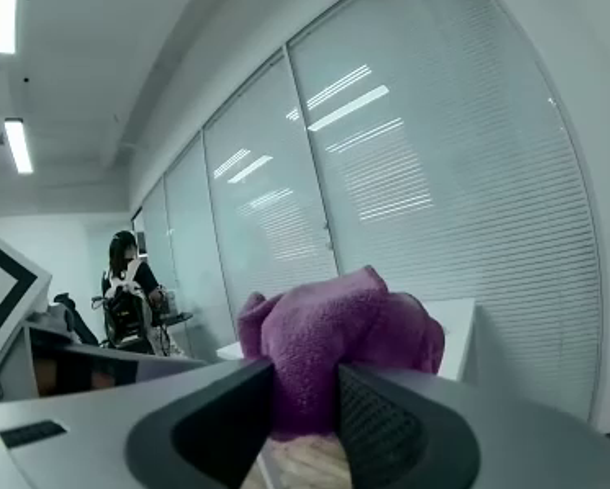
Estimate how far from the lens the surface at <396, 319> is. Measure in m. Leave out the unit.
Answer:
0.10
What's the distance between the surface at <336, 234> and the surface at <139, 177> in m? Leave out the unit.
Answer:
3.65
does the surface at <447, 208> sit closer to the lens than the surface at <370, 211> does
Answer:
yes
How much is the distance from the surface at <370, 211> to the surface at <447, 208> in m? Leave out the unit.
Answer:
0.34
checking depth order, the surface at <195, 23> or the surface at <139, 177> nearer the camera?
Answer:
surface at <195, 23>
